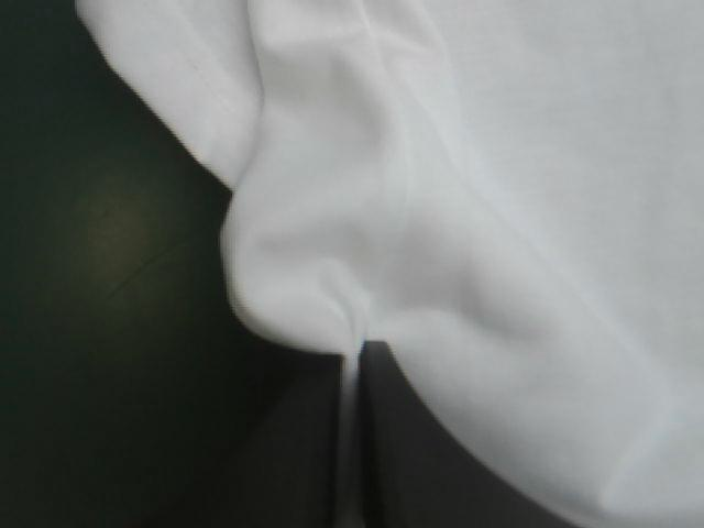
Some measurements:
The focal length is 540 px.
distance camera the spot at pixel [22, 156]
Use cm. 14.8 cm
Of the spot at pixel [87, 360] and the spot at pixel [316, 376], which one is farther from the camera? the spot at pixel [87, 360]
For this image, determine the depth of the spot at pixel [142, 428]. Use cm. 15.5 cm
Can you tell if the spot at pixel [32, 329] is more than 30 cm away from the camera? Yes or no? no
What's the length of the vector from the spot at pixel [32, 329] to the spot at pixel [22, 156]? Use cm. 4.8 cm
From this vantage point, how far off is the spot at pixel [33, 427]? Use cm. 15.6 cm
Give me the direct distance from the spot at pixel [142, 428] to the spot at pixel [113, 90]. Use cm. 9.4 cm
